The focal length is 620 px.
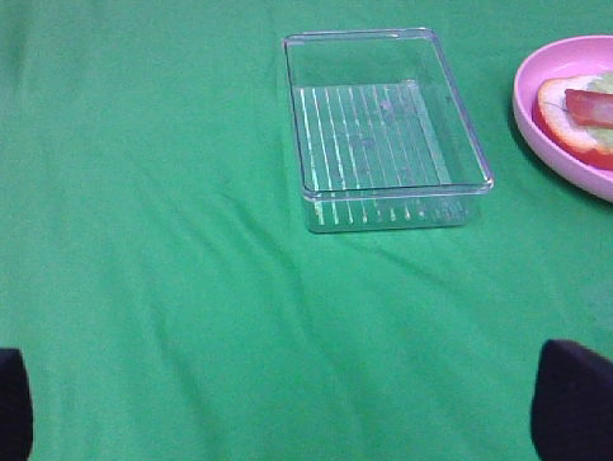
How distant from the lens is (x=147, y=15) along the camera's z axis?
0.637 metres

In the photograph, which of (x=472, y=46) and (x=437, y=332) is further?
(x=472, y=46)

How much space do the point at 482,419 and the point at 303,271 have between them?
0.489 ft

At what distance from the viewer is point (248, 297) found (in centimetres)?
42.7

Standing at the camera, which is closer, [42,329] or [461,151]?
[42,329]

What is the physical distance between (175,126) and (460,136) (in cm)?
23.6

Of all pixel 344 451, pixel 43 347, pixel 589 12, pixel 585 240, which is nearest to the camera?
pixel 344 451

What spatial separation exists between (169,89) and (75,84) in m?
0.086

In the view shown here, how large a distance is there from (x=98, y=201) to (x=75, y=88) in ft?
0.472

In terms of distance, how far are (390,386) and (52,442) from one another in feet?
0.663

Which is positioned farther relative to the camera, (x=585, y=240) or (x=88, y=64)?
(x=88, y=64)

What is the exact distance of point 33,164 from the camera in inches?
19.59

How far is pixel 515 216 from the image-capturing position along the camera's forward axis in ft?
1.592

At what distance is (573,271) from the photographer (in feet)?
1.491

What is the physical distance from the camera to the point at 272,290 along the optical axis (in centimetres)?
43.1

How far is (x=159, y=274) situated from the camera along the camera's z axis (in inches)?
17.15

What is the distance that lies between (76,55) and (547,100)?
42.9 centimetres

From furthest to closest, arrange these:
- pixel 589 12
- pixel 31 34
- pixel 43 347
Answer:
pixel 589 12
pixel 31 34
pixel 43 347

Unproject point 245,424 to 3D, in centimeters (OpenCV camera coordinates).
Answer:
(-3.6, 11.5, 37.2)

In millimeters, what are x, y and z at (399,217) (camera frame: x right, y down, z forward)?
(70, -10, 475)

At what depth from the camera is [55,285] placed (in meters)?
0.427

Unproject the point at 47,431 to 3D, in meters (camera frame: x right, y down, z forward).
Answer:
(-0.151, 0.117, 0.364)

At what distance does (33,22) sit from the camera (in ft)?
2.040
